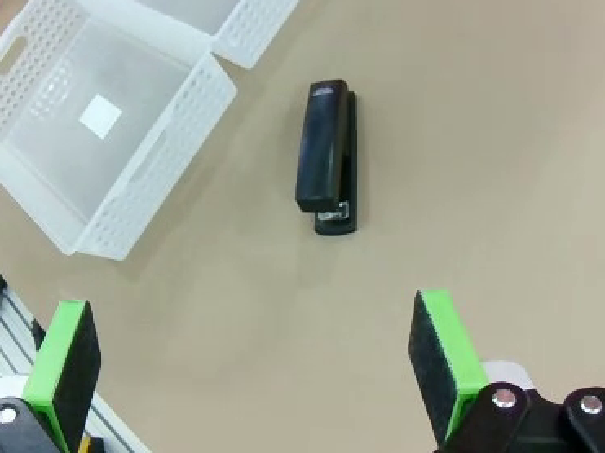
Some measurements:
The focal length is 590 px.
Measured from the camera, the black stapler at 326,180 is 41.1cm away.
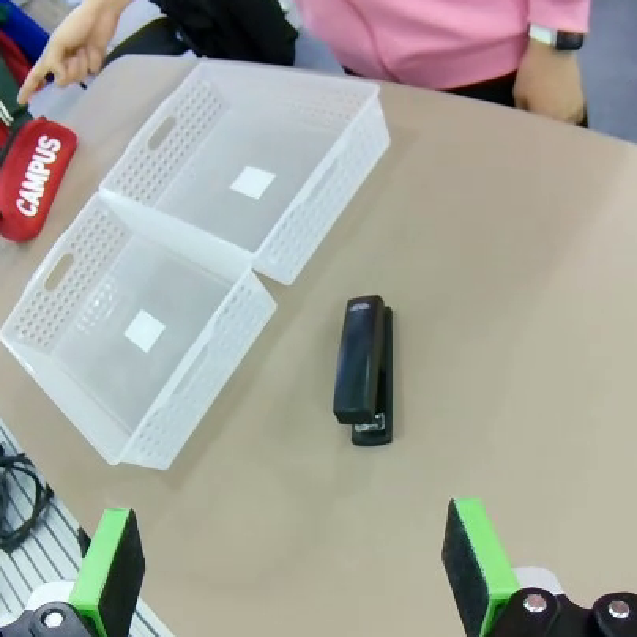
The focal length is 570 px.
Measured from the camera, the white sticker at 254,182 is 63.2cm away.
